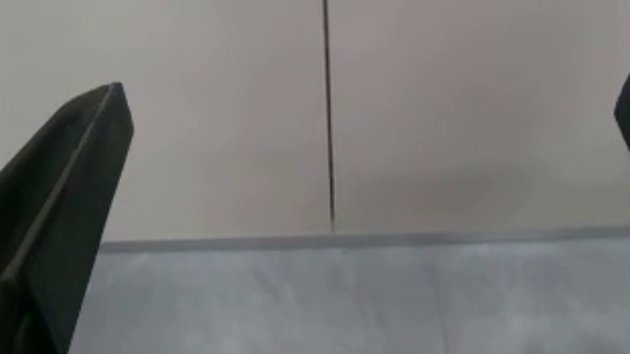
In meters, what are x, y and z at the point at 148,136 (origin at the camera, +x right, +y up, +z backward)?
(-0.138, 0.035, -0.549)

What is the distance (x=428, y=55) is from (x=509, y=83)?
0.075m

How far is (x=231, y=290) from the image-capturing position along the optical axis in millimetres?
751

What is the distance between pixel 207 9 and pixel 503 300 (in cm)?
48.6

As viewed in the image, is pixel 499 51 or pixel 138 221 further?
pixel 138 221

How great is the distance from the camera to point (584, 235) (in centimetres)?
78.4

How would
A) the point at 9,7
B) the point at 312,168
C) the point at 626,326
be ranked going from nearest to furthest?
1. the point at 9,7
2. the point at 312,168
3. the point at 626,326

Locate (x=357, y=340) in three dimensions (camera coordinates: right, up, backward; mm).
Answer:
(46, -174, -718)

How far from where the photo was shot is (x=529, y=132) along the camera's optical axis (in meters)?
0.559

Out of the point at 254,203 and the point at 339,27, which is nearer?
the point at 339,27

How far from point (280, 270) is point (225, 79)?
0.322 m

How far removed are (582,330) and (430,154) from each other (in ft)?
1.002

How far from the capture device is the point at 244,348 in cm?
71.1

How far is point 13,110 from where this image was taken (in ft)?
1.700

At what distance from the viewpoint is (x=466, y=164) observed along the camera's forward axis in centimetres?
59.2

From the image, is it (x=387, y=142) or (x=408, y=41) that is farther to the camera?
(x=387, y=142)

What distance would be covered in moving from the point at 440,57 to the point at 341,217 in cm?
22.2

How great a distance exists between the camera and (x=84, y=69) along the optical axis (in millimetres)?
485

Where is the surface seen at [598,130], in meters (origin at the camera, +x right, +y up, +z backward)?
(0.245, 0.041, -0.560)

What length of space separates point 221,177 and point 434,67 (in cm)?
21.7

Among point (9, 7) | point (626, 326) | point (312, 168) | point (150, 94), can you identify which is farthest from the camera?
point (626, 326)

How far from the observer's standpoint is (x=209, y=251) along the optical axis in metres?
0.777

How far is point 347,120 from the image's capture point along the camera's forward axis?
21.26 inches
